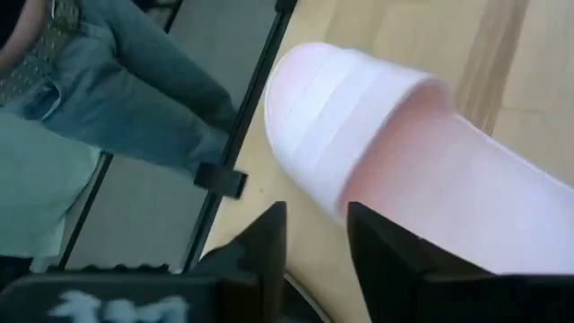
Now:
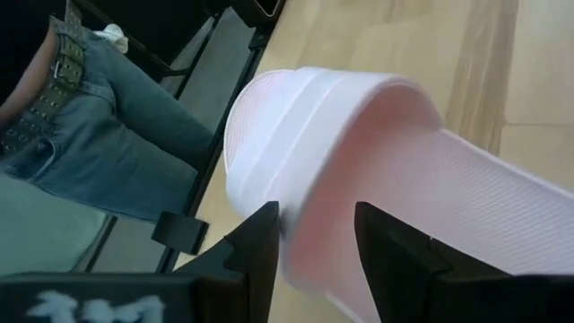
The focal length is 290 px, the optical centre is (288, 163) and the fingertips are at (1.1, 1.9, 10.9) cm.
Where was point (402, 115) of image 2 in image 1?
[426, 100]
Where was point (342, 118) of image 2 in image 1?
[383, 113]
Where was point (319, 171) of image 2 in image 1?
[360, 158]
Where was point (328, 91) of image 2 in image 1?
[371, 81]
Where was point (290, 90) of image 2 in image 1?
[333, 70]
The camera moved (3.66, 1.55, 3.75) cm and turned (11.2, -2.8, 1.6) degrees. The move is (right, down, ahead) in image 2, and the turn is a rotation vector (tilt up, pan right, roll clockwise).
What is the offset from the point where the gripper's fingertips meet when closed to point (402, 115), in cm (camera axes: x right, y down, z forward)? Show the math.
In image 1: (426, 100)
Lens distortion: small
Corrected for the turn = (426, 100) rotated by (-11.2, 2.8, -1.6) degrees = (439, 153)
Disparity in y = 153 - 115 = 38 px
Pixels from centre = 153 - 163 = -10 px
Depth = (focal length · move down - pixels from centre · move ahead) / disparity = (290 · 1.55 - (-10) · 3.75) / 38 = (449.5 - (-37.5)) / 38 = 487 / 38 = 12.8 cm
Right of the camera = (x - centre x) · depth / focal length = (402 - 288) · 12.8 / 290 = 5.0 cm
Down from the camera = (y - centre y) · depth / focal length = (115 - 163) · 12.8 / 290 = -2.1 cm
From the fingertips = (right, down, depth) - fingertips = (5.0, -2.1, 12.8) - (1.1, 1.9, 10.9) = (3.9, -4.0, 1.9) cm
Would the fingertips close on that exact spot? no
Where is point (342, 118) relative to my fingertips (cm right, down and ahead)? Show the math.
In image 1: (383, 113)
Lens distortion: small
Corrected for the turn = (383, 113) rotated by (-11.2, 2.8, -1.6) degrees = (397, 167)
Disparity in x = 397 - 342 = 55 px
Pixels from centre = 397 - 288 = 109 px
Depth = (focal length · move right - pixels from centre · move ahead) / disparity = (290 · 3.66 - 109 · 3.75) / 55 = (1061.4 - 408.75) / 55 = 652.65 / 55 = 11.9 cm
Right of the camera = (x - centre x) · depth / focal length = (342 - 288) · 11.9 / 290 = 2.2 cm
Down from the camera = (y - centre y) · depth / focal length = (118 - 163) · 11.9 / 290 = -1.8 cm
From the fingertips = (right, down, depth) - fingertips = (2.2, -1.8, 11.9) - (1.1, 1.9, 10.9) = (1.1, -3.7, 1.0) cm
Would the fingertips close on that exact spot? no
